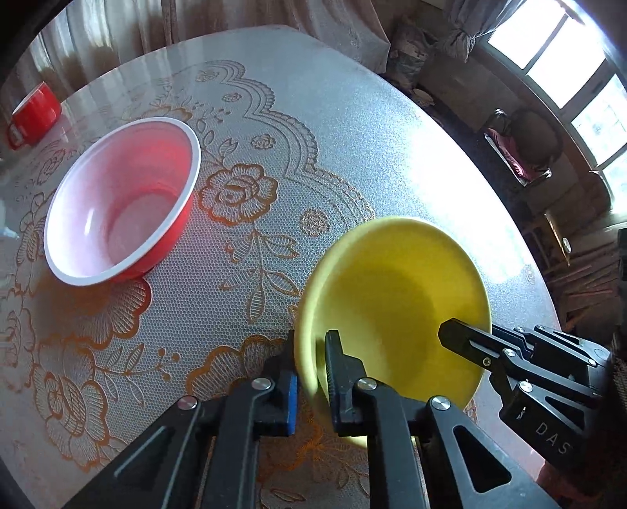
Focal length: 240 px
> How far apart, point to point, are pixel (365, 251) and the red bowl located at (117, 203) in cm? No need to be exact.
18
> Need depth of pixel (365, 251) from the camera. (Unit: cm) No need to be exact.
12
> farther from camera: pixel (262, 425) or the yellow bowl located at (392, 297)?
yellow bowl located at (392, 297)
> Give me the depth of the red bowl located at (117, 203). (Unit: cm) No need to be exact.
13
> How far does the yellow bowl located at (392, 297) sit from pixel (262, 425) in cm? No need to be exact.
10
> Looking at this photo, what's the depth of pixel (470, 114) in cm? No need to be exact.
137
> Compared with pixel (395, 227), is pixel (365, 98) closer to the camera?
no
